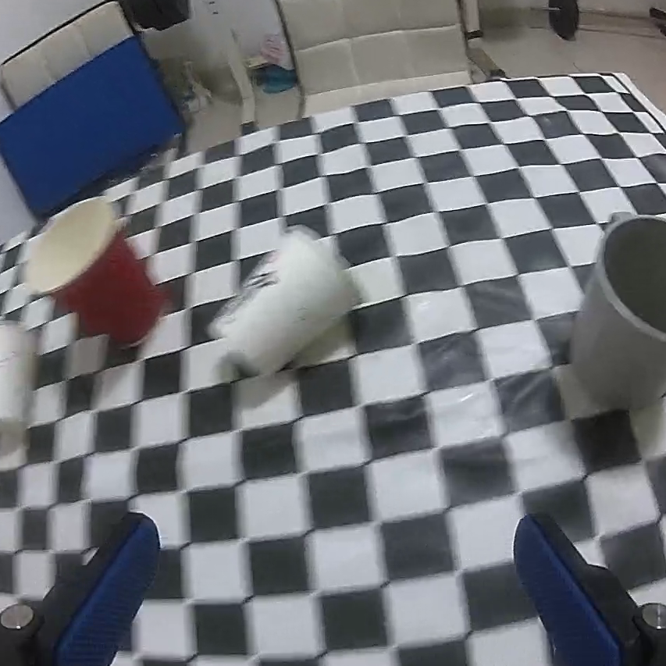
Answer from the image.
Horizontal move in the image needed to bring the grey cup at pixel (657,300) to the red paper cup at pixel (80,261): left.
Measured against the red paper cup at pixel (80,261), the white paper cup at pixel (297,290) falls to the right in the image.
